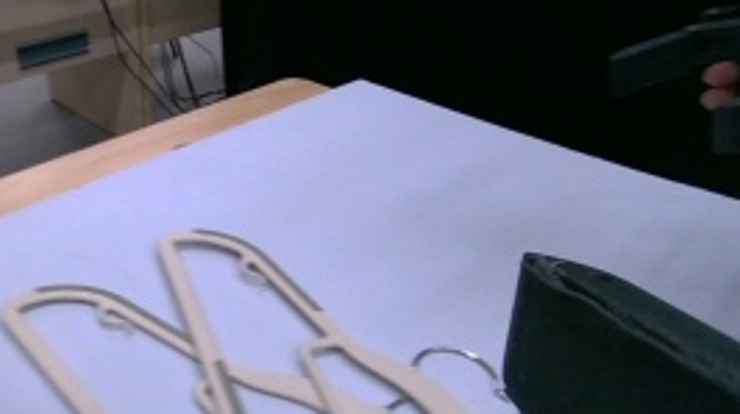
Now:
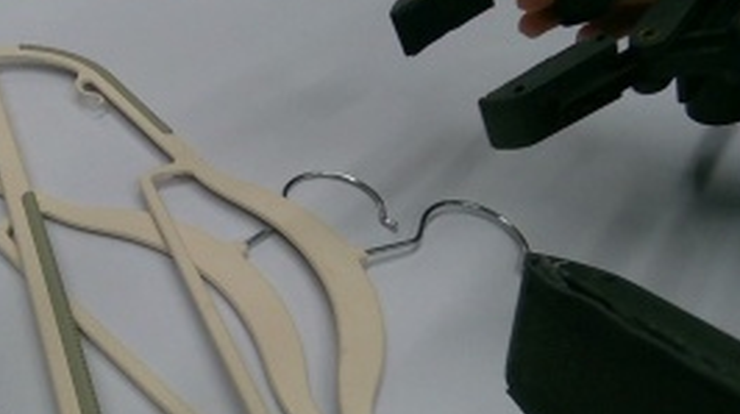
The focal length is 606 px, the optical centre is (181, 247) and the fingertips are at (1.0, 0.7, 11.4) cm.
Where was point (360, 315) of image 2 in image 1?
out of view
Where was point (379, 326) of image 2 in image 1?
out of view
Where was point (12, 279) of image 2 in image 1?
out of view
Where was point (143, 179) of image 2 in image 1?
[302, 350]
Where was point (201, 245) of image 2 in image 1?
[353, 409]
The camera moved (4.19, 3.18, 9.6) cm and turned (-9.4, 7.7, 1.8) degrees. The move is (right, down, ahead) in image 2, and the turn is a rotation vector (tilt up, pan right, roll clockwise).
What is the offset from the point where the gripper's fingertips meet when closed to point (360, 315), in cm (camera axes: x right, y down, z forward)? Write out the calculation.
Same point in image 1: out of view, so can't triangulate
Depth ≈ 23.3 cm
Right of the camera = (x - centre x) · depth / focal length = (360 - 181) · 23.3 / 606 = 6.9 cm
Down from the camera = (y - centre y) · depth / focal length = (315 - 247) · 23.3 / 606 = 2.6 cm
Offset = (right, down, depth) - fingertips = (6.9, 2.6, 23.3) - (1.0, 0.7, 11.4) = (5.9, 1.9, 11.9) cm
Would closing now pinch that exact spot? no
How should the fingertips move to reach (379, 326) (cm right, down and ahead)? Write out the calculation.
Same point in image 1: out of view, so can't triangulate
Depth ≈ 22.9 cm
Right of the camera = (x - centre x) · depth / focal length = (379 - 181) · 22.9 / 606 = 7.5 cm
Down from the camera = (y - centre y) · depth / focal length = (326 - 247) · 22.9 / 606 = 3.0 cm
Offset = (right, down, depth) - fingertips = (7.5, 3.0, 22.9) - (1.0, 0.7, 11.4) = (6.5, 2.3, 11.5) cm
Would closing now pinch that exact spot? no
